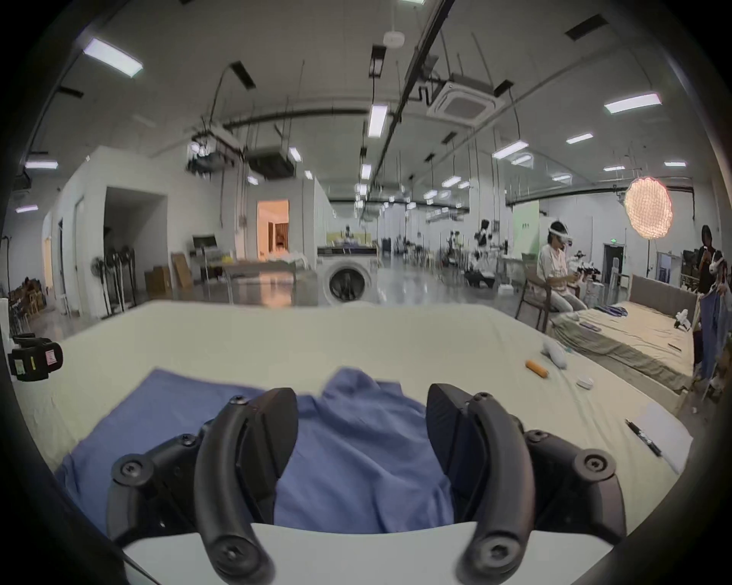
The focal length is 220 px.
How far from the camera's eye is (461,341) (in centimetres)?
62.4

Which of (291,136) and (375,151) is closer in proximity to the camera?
(291,136)

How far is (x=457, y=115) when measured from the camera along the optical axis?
2744 millimetres

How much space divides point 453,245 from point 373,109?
233.33 inches

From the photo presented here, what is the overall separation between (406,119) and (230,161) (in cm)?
568.9

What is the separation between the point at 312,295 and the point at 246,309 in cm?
286.8

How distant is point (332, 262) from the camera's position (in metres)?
2.020

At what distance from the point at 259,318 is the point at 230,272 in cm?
148.5

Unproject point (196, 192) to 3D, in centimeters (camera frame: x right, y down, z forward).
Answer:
(-480.7, -283.9, 446.4)

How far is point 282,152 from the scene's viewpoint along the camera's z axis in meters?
4.796

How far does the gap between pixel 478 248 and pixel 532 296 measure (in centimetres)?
306.1

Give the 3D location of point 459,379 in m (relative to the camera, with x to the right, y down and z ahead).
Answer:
(0.211, 0.194, 0.435)

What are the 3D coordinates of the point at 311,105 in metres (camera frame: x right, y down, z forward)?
(-1.536, -5.235, 4.431)

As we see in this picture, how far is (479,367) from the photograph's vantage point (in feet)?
1.553

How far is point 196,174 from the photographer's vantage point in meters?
4.500

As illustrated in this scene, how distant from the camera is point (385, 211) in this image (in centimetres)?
786.0

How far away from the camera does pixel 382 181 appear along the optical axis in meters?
8.083

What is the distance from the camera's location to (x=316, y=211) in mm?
6760

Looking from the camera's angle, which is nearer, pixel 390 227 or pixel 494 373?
pixel 494 373

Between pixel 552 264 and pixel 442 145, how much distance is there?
8.297 m

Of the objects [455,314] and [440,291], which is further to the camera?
[440,291]

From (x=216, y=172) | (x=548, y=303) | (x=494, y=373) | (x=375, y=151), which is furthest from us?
(x=375, y=151)

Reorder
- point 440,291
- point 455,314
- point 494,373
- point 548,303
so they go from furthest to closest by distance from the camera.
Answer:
point 440,291
point 548,303
point 455,314
point 494,373
